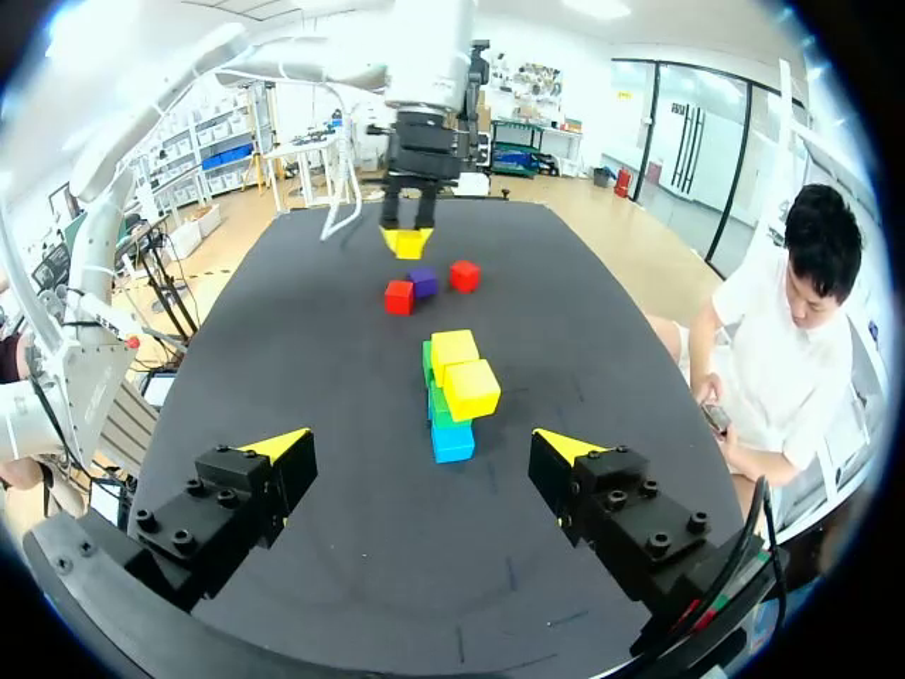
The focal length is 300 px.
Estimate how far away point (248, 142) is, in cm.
311.9
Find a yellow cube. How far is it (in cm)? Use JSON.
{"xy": [473, 389], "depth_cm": 19.2}
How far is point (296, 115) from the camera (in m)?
3.081
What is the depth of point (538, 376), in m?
0.305
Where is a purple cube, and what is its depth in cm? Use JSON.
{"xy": [426, 282], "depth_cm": 38.4}
